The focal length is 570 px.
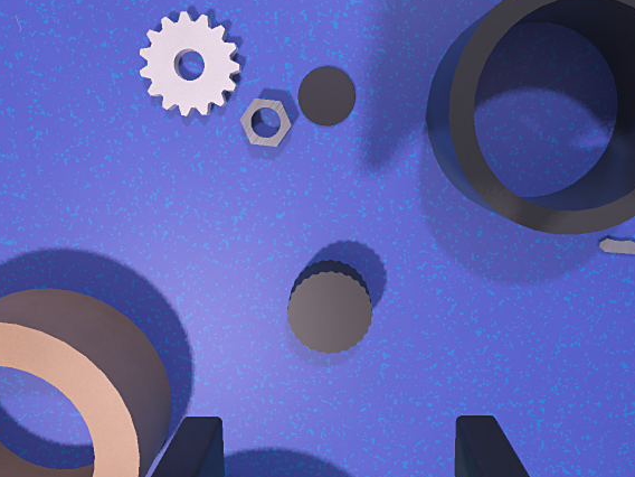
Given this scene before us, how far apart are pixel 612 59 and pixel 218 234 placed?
0.621 ft

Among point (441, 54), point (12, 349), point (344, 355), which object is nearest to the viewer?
point (12, 349)

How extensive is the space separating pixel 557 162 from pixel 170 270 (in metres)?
0.185

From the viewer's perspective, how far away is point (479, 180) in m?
0.210

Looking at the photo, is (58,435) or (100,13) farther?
(58,435)

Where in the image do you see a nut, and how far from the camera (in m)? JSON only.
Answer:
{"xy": [252, 114], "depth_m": 0.244}

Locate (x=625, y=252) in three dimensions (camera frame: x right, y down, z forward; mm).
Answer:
(142, 6, 259)

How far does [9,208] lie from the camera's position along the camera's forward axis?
264 mm

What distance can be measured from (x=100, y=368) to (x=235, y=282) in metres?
0.070

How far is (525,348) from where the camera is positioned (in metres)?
0.272

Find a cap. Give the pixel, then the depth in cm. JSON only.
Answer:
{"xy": [330, 307], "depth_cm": 24.6}

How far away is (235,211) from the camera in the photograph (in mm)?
262

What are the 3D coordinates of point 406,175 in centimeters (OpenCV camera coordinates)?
(4.0, -2.9, 25.8)

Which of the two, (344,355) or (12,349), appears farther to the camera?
(344,355)

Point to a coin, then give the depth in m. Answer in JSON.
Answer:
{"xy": [327, 96], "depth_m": 0.250}

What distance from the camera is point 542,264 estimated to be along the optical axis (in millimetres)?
264

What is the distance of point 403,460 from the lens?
0.284 metres

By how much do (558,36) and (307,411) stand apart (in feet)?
0.681

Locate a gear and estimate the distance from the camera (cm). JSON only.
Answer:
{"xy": [172, 52], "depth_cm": 24.3}

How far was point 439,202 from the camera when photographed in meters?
0.260

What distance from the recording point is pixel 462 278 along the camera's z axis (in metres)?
0.266
